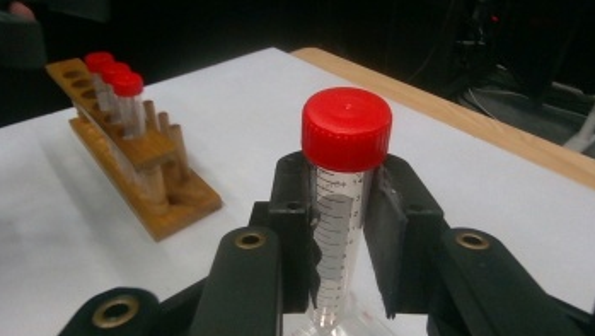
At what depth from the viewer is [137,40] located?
3.638 ft

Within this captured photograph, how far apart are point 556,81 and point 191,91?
6.603 feet

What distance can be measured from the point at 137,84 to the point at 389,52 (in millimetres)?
1503

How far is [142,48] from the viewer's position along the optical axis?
1.13m

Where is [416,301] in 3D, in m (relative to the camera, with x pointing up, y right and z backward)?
(-0.029, 0.026, -0.080)

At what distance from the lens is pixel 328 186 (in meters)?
0.08

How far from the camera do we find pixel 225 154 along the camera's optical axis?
423 mm

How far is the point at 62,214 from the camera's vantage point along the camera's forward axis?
1.142 feet

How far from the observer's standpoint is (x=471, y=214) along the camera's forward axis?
1.137 ft

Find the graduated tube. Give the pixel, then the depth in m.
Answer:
[340, 215], 0.089 m

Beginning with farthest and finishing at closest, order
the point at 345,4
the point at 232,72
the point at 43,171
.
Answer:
the point at 345,4 > the point at 232,72 > the point at 43,171

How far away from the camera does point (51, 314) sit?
0.27 meters

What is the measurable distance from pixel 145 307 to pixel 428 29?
161.6cm

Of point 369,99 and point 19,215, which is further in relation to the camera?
point 19,215

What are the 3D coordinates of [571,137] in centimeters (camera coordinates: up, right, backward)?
(13.2, 117.9, -156.1)

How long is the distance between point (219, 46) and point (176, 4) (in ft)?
0.72

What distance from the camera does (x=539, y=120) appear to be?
65.77 inches

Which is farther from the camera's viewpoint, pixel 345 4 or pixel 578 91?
pixel 578 91
